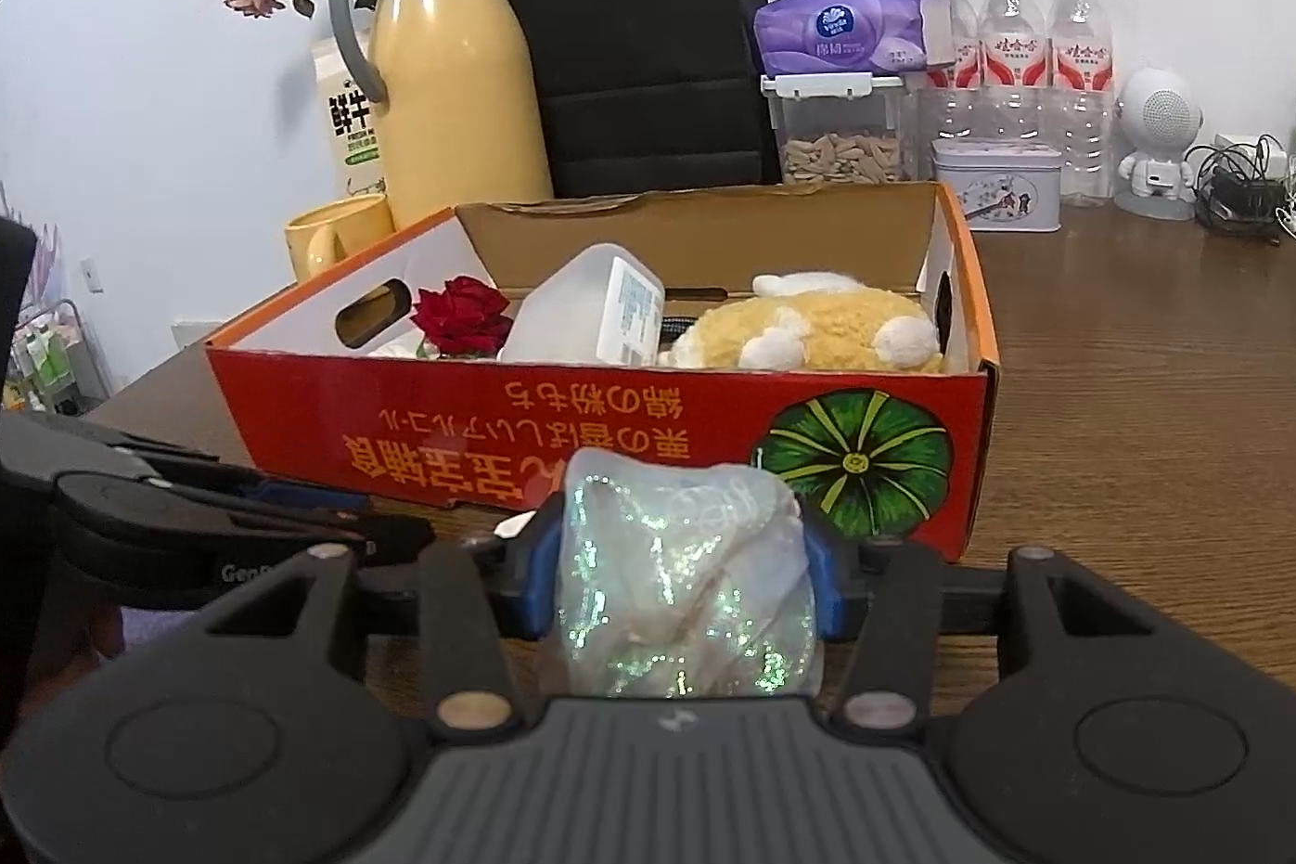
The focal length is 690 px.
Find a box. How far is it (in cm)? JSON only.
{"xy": [330, 414], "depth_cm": 25.6}
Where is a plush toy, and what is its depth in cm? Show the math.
Position in the image: (804, 322)
Edge pixels: (698, 319), (932, 324)
Size in the image = √((932 − 698)² + (324 − 319)²) = 234 px
Physical size ≈ 8.5 cm
Depth = focal length × physical size ÷ size in the image = 690 × 8.5 ÷ 234 = 25.1 cm
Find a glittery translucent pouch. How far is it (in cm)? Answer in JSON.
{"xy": [686, 590], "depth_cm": 10.1}
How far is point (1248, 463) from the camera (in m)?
0.210
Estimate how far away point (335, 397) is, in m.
0.249
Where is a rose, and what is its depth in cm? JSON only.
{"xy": [464, 317], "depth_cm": 34.8}
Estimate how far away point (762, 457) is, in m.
0.201
